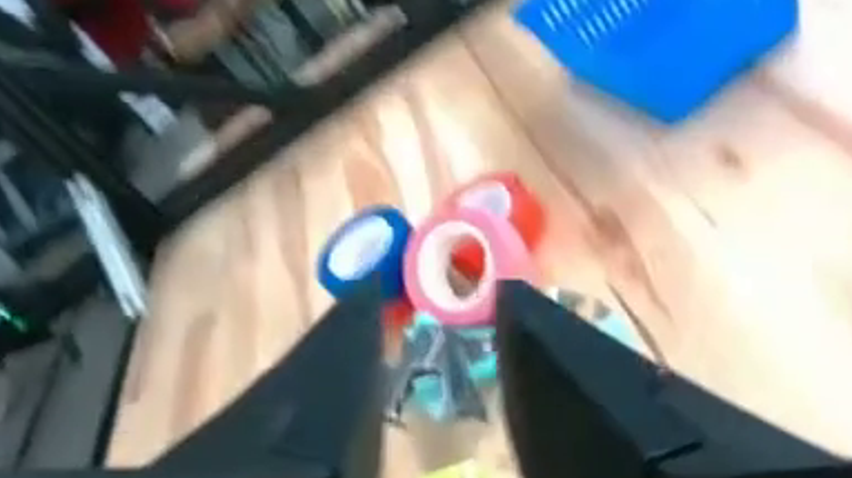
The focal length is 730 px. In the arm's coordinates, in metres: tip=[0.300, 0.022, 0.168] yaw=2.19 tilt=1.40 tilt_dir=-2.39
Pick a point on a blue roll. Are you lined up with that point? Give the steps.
Blue roll: at (363, 252)
Spot straight below the gripper: below the image
Offset right in the image ≈ -0.126 m
Offset up in the image ≈ 0.247 m
Image right, in the arm's axes = (cos(yaw), sin(yaw)) = (cos(2.19), sin(2.19)) = (-0.580, 0.814)
Image up, in the arm's axes = (-sin(yaw), cos(yaw)) = (-0.814, -0.580)
Move = offset right × image right + offset up × image up = -0.126 × (-0.580, 0.814) + 0.247 × (-0.814, -0.580) = (-0.128, -0.246) m
Target = tip + move = (0.300, 0.022) + (-0.128, -0.246) = (0.172, -0.224) m
Distance to move = √((-0.128)² + (-0.246)²) = 0.277 m
Lined up (within 0.02 m)? 0.277 ≥ 0.02, so no
